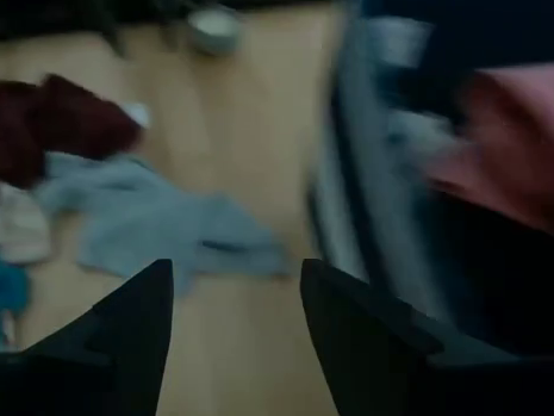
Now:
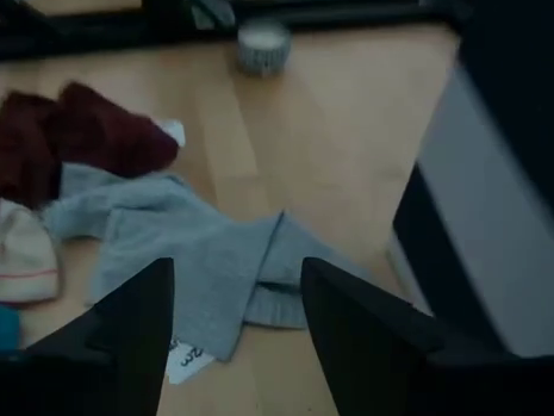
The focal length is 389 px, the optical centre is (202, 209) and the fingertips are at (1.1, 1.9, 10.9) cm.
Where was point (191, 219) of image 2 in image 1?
[153, 196]
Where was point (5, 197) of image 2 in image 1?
[2, 179]
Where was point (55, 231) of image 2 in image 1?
[46, 208]
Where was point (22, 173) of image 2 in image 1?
[13, 160]
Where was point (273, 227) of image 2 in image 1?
[216, 202]
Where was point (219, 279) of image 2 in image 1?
[176, 242]
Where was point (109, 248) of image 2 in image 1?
[90, 221]
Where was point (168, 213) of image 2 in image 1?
[135, 192]
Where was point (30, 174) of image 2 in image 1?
[20, 158]
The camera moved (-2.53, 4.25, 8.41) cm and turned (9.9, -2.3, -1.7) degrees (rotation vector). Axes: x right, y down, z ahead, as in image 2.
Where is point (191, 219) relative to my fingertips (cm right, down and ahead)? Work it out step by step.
In image 1: (153, 196)
Lens distortion: small
Corrected for the turn = (153, 196) rotated by (-9.9, 2.3, 1.7) degrees = (168, 262)
Shift in y = 262 − 219 = 43 px
Pixels from centre = 262 − 209 = 53 px
Depth = (focal length × move down − pixels from centre × move ahead) / shift = (389 × 4.25 − 53 × 8.41) / 43 = (1653.25 − 445.73) / 43 = 1207.52 / 43 = 28.1 cm
Right of the camera = (x − centre x) × depth / focal length = (191 − 202) × 28.1 / 389 = -0.8 cm
Down from the camera = (y − centre y) × depth / focal length = (219 − 209) × 28.1 / 389 = 0.7 cm
Offset = (right, down, depth) − fingertips = (-0.8, 0.7, 28.1) − (1.1, 1.9, 10.9) = (-1.9, -1.2, 17.2) cm
Is that point where the fingertips would close? no
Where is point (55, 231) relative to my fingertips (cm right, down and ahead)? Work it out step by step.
In image 1: (46, 208)
Lens distortion: small
Corrected for the turn = (46, 208) rotated by (-9.9, 2.3, 1.7) degrees = (61, 271)
Shift in y = 271 − 231 = 40 px
Pixels from centre = 271 − 209 = 62 px
Depth = (focal length × move down − pixels from centre × move ahead) / shift = (389 × 4.25 − 62 × 8.41) / 40 = (1653.25 − 521.42) / 40 = 1131.83 / 40 = 28.3 cm
Right of the camera = (x − centre x) × depth / focal length = (55 − 202) × 28.3 / 389 = -10.7 cm
Down from the camera = (y − centre y) × depth / focal length = (231 − 209) × 28.3 / 389 = 1.6 cm
Offset = (right, down, depth) − fingertips = (-10.7, 1.6, 28.3) − (1.1, 1.9, 10.9) = (-11.8, -0.3, 17.4) cm
Is that point where the fingertips would close? no
